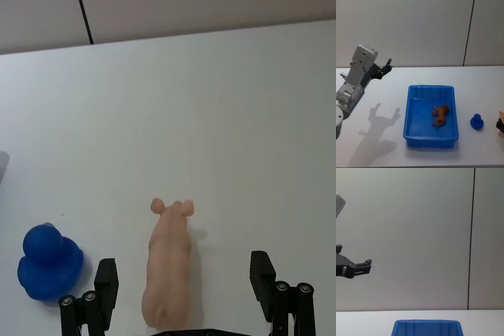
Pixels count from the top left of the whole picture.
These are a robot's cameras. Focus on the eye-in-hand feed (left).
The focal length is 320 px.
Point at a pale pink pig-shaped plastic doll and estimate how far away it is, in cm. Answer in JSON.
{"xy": [168, 266], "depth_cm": 20.7}
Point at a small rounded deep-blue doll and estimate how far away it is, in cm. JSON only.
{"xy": [48, 261], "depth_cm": 22.3}
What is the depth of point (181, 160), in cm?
31.5
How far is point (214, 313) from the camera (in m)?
0.23
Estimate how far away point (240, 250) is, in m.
0.25
